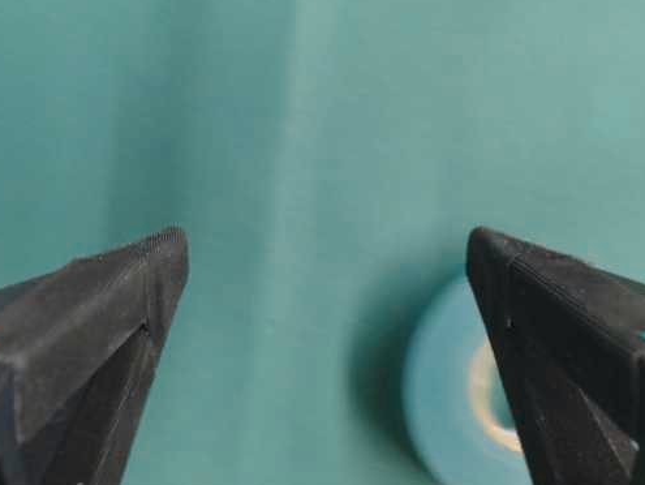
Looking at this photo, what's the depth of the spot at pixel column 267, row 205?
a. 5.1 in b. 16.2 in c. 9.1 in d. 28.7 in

c.

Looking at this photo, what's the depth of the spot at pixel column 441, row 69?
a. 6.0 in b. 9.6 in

b.

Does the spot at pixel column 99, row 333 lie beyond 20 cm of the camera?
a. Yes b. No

b.

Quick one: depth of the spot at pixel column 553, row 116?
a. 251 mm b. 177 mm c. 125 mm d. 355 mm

a.

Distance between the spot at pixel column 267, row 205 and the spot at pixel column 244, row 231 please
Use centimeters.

1.0 cm.

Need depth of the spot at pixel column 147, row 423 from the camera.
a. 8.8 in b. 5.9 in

a.

